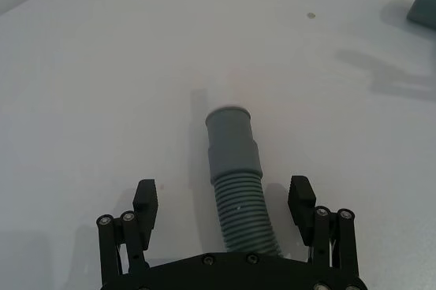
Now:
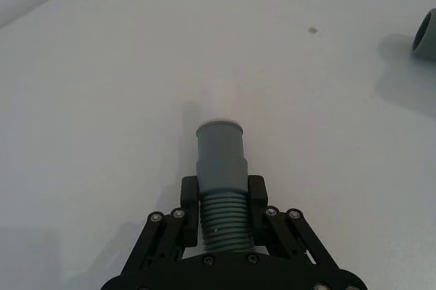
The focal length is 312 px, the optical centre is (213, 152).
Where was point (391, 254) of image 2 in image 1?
[385, 220]
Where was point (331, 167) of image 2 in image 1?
[328, 141]
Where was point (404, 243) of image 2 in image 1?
[397, 210]
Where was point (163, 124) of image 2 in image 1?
[167, 101]
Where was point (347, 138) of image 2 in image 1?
[343, 114]
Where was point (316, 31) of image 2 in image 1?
[314, 16]
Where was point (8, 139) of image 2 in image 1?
[14, 114]
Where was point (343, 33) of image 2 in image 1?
[340, 18]
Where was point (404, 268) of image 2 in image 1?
[397, 232]
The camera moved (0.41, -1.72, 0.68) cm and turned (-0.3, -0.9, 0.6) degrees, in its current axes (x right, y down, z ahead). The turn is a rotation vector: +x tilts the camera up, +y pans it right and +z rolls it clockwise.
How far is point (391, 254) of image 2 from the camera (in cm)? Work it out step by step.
Match in image 1: (385, 220)
Lens distortion: small
Without the rotation = (385, 220) rotated by (0.3, 0.9, -0.6) degrees = (392, 217)
Parallax in y = 217 - 254 = -37 px
Pixels from centre = 217 - 152 = 65 px
Depth = (focal length · move down - pixels from centre · move ahead) / parallax = (312 · (-1.72) - 65 · 0.68) / (-37) = (-536.64 - 44.2) / (-37) = -580.84 / (-37) = 15.7 cm
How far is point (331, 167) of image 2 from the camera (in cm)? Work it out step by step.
Match in image 1: (328, 141)
Lens distortion: small
Without the rotation = (328, 141) rotated by (0.3, 0.9, -0.6) degrees = (333, 138)
Parallax in y = 138 - 167 = -29 px
Pixels from centre = 138 - 152 = -14 px
Depth = (focal length · move down - pixels from centre · move ahead) / parallax = (312 · (-1.72) - (-14) · 0.68) / (-29) = (-536.64 - (-9.52)) / (-29) = -527.12 / (-29) = 18.2 cm
